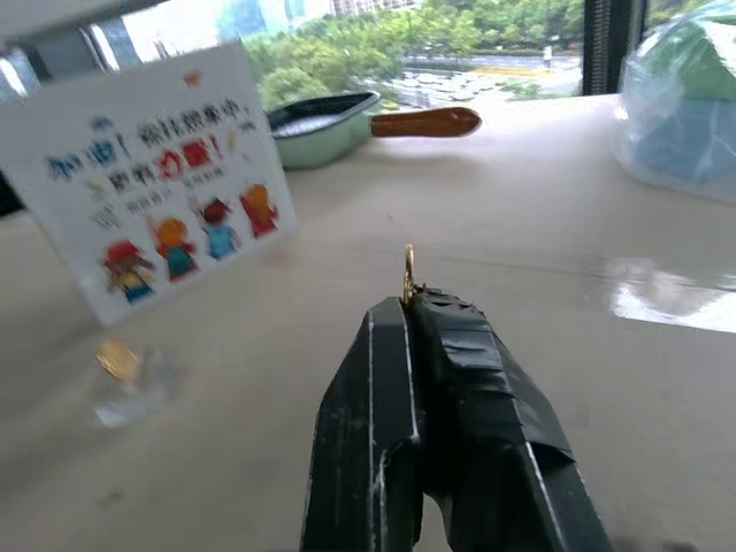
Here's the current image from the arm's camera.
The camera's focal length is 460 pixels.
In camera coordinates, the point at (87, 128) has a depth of 26 centimeters.
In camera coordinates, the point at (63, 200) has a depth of 27 centimeters.
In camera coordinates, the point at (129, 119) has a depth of 28 centimeters.
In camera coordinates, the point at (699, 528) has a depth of 13 centimeters.
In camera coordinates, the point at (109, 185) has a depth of 28 centimeters.
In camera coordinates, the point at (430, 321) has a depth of 8 centimeters.
